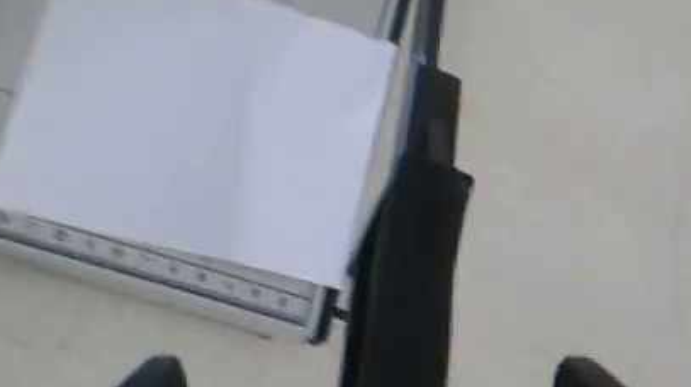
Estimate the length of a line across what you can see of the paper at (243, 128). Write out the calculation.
Actual size ~ 13.1 cm
Edge pixels: (27, 69), (367, 162)
Size in the image = sqrt((367 - 27)**2 + (162 - 69)**2) = 352 px
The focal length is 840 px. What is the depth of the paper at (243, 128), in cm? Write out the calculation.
Distance = focal length * actual size / size in the image = 840 * 13.1 / 352 = 31.3 cm
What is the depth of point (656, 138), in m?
0.399
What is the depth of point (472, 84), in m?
0.388
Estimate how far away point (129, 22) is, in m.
0.323
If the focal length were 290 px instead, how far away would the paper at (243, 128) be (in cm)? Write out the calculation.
Distance = focal length * actual size / size in the image = 290 * 13.1 / 352 = 10.8 cm
